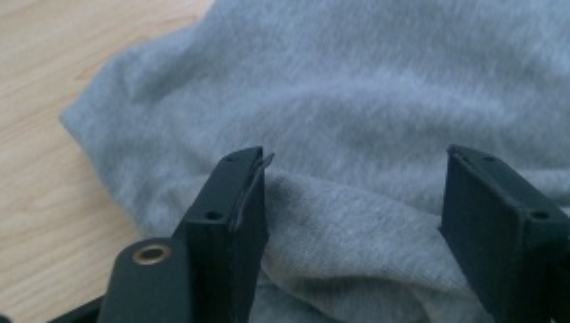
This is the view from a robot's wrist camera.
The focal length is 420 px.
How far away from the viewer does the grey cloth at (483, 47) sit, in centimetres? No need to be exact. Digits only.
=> 13
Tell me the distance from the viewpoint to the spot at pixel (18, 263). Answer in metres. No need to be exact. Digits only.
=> 0.14
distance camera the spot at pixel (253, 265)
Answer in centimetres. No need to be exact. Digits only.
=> 9
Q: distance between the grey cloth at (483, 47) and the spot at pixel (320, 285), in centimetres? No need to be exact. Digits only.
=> 9
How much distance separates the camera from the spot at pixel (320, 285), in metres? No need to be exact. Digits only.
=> 0.10
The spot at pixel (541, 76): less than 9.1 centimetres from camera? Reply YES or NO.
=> NO
